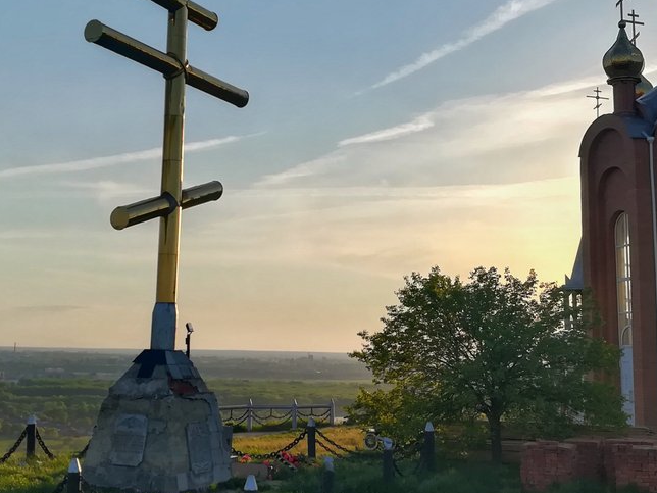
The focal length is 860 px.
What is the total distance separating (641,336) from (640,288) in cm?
133

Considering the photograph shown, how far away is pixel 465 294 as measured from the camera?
18194 millimetres

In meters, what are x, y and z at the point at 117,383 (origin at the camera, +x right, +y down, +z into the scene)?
(-3.55, 2.28, 14.67)

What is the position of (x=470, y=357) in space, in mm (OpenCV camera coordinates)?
(2910, 2251, 17956)

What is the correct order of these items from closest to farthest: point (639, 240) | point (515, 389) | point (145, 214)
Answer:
point (145, 214) < point (515, 389) < point (639, 240)

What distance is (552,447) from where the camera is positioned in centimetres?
1489

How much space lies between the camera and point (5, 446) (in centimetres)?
4126

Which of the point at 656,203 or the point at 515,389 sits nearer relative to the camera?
the point at 515,389

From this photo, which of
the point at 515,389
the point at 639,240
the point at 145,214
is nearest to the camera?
the point at 145,214

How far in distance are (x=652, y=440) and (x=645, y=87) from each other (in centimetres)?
1931

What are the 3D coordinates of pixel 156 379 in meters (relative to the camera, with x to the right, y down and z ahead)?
(-2.83, 2.16, 14.36)

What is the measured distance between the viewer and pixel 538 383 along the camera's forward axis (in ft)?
56.3

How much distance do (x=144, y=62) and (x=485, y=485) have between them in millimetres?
9253

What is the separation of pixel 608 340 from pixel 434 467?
11499 mm

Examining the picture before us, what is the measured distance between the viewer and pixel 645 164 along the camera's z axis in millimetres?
24873

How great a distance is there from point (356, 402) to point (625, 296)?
32.7ft

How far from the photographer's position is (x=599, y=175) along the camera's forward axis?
26957 millimetres

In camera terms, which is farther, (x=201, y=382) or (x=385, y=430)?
(x=385, y=430)

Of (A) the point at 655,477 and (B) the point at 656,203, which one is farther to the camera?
(B) the point at 656,203

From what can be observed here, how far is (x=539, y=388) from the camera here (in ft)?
56.3

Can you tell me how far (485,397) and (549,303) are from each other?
256 cm

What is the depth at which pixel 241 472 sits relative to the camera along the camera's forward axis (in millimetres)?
17128

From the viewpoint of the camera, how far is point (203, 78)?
49.6 ft
